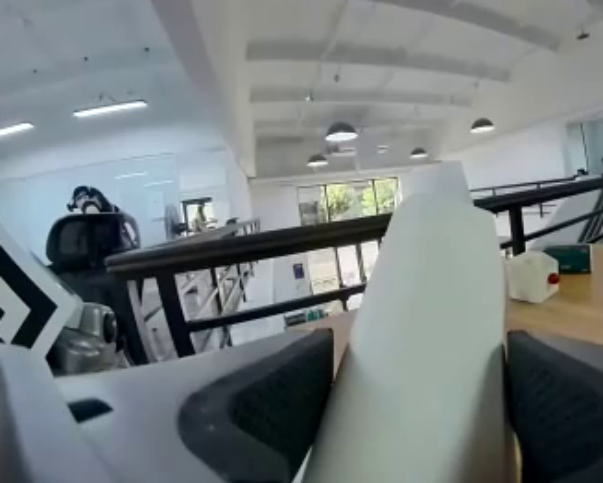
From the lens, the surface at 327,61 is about 411 centimetres away.
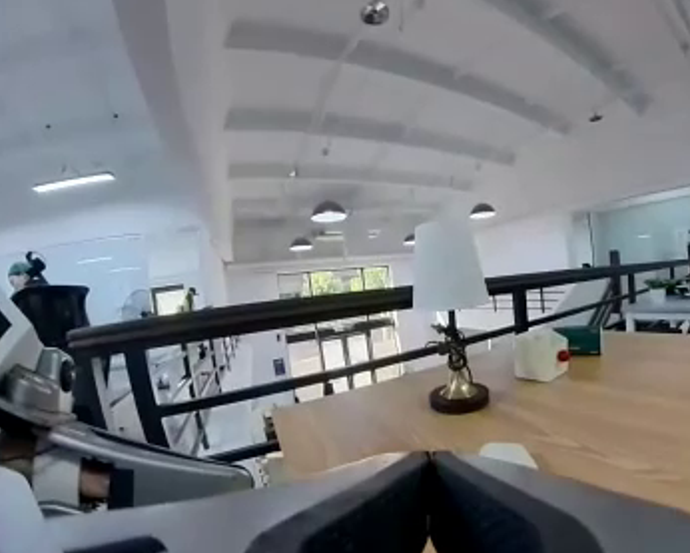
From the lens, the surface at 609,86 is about 269 centimetres away.
